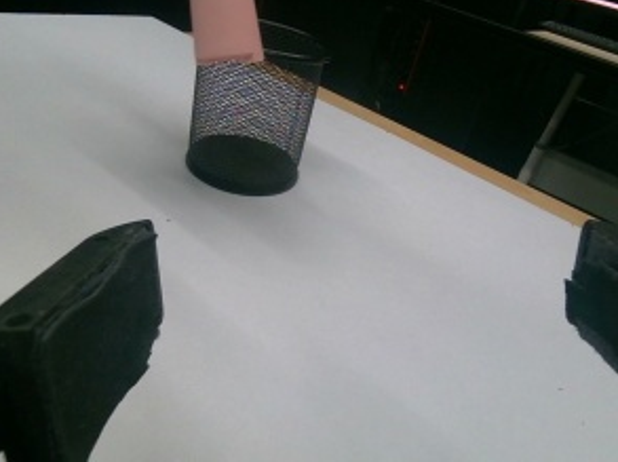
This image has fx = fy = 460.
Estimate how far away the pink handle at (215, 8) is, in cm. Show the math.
Actual size: about 2.5 cm
Endpoints: (193, 11), (254, 5)
Size in the image = sqrt((254 - 193)^2 + (11 - 5)^2) = 61 px
Distance from the camera = focal length * actual size / size in the image = 460 * 2.5 / 61 = 18.9 cm
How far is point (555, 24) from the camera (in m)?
1.372
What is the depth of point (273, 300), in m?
0.233
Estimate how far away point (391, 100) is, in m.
1.826
